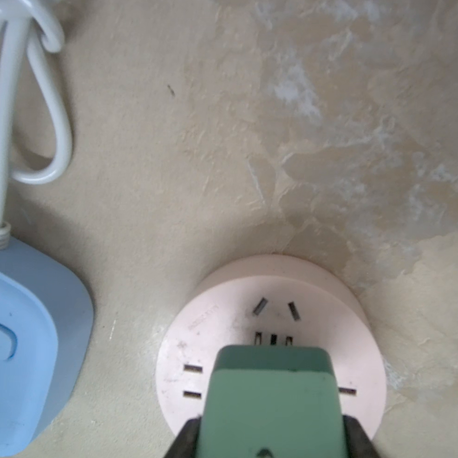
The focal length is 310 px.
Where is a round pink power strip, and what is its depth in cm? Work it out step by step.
Position in the image: (270, 300)
Edges: (162, 342), (377, 347)
Size in pixels = √((377 − 162)² + (347 − 342)²) = 215 px
True size ≈ 9.9 cm
Distance from the camera = focal length × true size / size in pixels = 310 × 9.9 / 215 = 14.3 cm
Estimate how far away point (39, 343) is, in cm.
13.7
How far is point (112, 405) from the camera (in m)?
0.18
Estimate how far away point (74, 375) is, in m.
0.17
